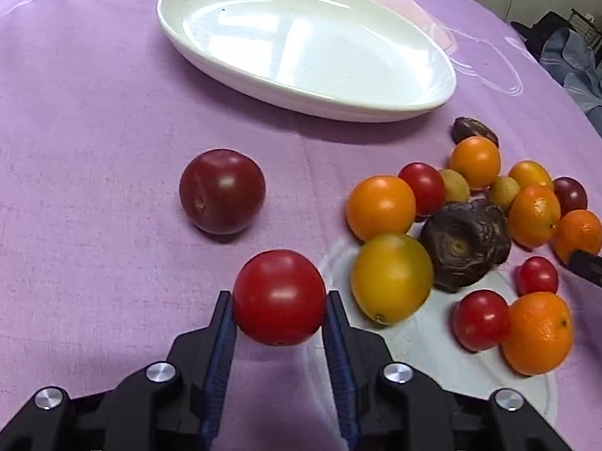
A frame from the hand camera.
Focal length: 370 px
Query: Not the length, the width: how wide is the small red tomato @ column 278, row 289, in centimeters? Answer in JSON.
Result: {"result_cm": 3.0}
Query: farther from camera: the small red tomato @ column 278, row 289 or the white plate @ column 308, row 46? Answer in JSON.
Result: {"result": "white plate"}
Query: Tell me how far it is between the small red tomato @ column 278, row 289 and the white plate @ column 308, row 46. (in centimeters) Answer in JSON.
Result: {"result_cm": 25.6}
